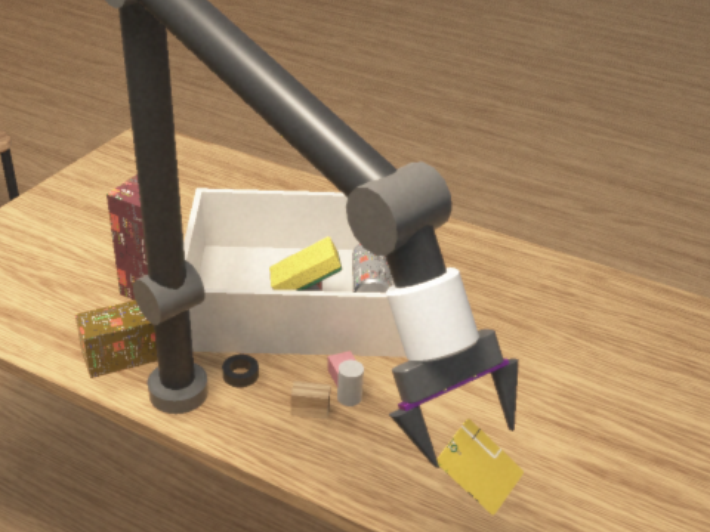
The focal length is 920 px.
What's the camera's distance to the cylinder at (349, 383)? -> 1.34 meters
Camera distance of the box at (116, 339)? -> 1.37 meters
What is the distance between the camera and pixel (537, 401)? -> 1.40 meters
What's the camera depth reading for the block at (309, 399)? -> 1.32 meters
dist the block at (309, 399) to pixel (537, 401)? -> 0.35 meters
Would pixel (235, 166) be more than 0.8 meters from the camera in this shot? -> yes
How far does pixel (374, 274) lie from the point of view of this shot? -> 1.53 meters
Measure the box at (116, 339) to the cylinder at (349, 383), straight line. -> 0.36 meters
